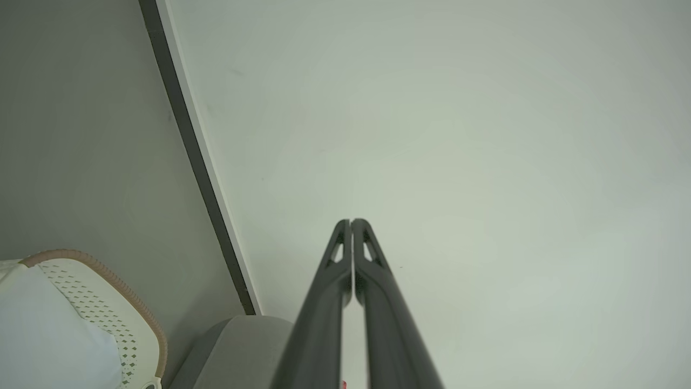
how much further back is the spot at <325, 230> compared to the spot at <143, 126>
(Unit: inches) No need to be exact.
The spot at <325, 230> sits 10 in further back.
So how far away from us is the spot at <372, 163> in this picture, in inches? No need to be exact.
It's 28 in away.
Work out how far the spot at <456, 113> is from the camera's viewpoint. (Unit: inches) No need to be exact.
25 in.
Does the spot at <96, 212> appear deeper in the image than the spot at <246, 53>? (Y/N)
N.
